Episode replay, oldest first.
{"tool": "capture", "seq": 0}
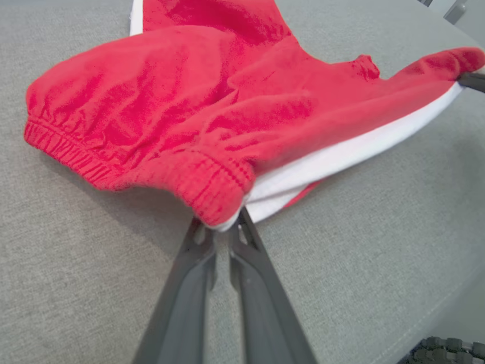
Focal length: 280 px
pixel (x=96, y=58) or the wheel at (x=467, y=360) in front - pixel (x=96, y=58)
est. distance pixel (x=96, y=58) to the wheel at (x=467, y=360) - 596 mm
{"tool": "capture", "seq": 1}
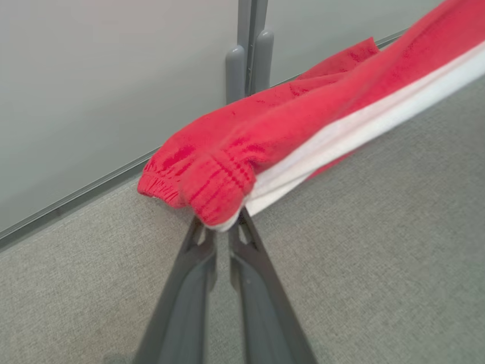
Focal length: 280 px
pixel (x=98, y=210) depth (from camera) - 253 mm
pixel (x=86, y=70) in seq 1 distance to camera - 353 mm
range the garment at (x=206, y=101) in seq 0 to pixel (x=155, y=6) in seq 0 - 149 mm
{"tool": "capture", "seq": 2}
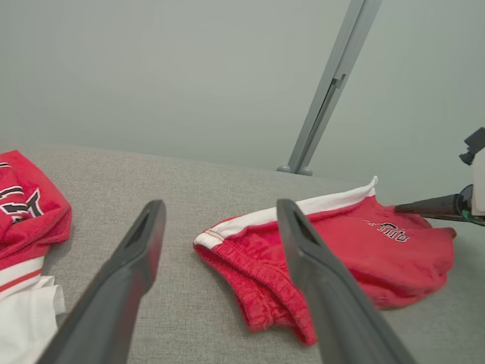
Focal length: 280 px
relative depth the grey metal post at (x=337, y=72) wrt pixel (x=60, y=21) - 170 mm
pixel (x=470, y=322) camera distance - 284 mm
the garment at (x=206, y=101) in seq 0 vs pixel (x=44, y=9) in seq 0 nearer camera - the garment at (x=206, y=101) in seq 0
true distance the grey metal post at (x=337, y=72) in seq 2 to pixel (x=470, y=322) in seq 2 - 561 mm
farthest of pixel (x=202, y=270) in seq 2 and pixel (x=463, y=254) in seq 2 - pixel (x=463, y=254) in seq 2
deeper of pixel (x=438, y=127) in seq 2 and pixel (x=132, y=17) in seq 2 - pixel (x=438, y=127) in seq 2
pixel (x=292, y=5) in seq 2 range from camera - 568 mm
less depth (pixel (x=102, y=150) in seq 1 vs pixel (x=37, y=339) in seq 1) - pixel (x=37, y=339) in seq 1
